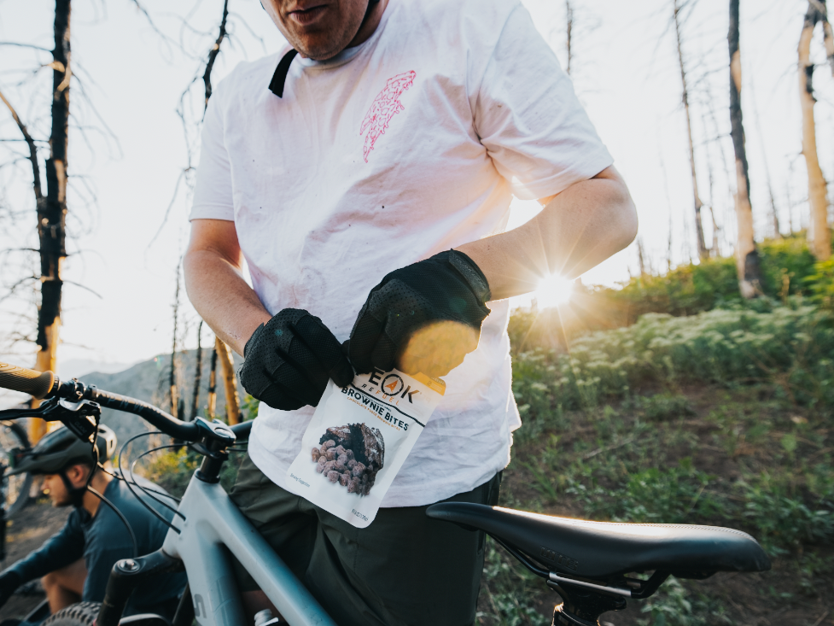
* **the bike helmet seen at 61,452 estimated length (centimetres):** 31
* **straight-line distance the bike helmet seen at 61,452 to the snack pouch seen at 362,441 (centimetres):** 140
